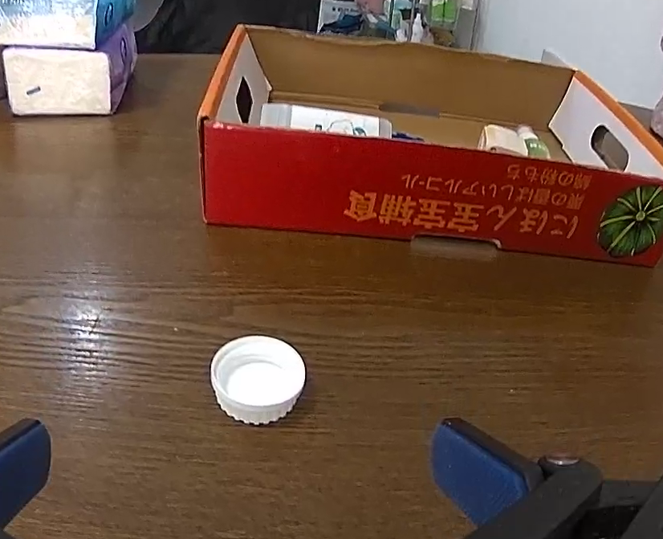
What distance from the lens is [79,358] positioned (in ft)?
0.872

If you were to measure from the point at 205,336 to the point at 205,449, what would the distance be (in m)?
0.068

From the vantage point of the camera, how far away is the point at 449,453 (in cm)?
12.9

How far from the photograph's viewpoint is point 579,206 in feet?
1.184

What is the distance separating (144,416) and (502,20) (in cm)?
189.4

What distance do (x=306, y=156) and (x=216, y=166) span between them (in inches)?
2.06

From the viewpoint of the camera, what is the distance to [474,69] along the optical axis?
531 mm

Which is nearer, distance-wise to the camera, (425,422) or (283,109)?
(425,422)

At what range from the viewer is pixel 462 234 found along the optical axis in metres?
0.374

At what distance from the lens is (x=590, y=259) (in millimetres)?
389

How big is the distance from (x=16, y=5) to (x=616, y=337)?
0.510m

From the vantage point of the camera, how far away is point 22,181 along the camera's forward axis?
1.277ft

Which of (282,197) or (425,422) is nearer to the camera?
(425,422)

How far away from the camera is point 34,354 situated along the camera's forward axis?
0.264m

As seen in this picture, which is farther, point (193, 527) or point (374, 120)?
point (374, 120)

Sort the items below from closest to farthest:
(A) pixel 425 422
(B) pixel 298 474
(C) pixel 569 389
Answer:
(B) pixel 298 474 → (A) pixel 425 422 → (C) pixel 569 389

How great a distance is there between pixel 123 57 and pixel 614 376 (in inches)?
18.83

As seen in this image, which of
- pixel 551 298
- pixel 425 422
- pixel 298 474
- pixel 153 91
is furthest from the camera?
pixel 153 91

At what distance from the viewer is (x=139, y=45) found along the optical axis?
156.3 cm

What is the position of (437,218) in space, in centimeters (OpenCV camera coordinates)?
(6.5, -3.1, 36.6)

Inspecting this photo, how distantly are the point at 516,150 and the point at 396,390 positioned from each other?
22.2 cm

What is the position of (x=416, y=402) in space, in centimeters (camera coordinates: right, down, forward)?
(4.0, 6.1, 27.3)

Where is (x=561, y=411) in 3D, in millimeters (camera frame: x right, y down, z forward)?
(116, 69, 278)
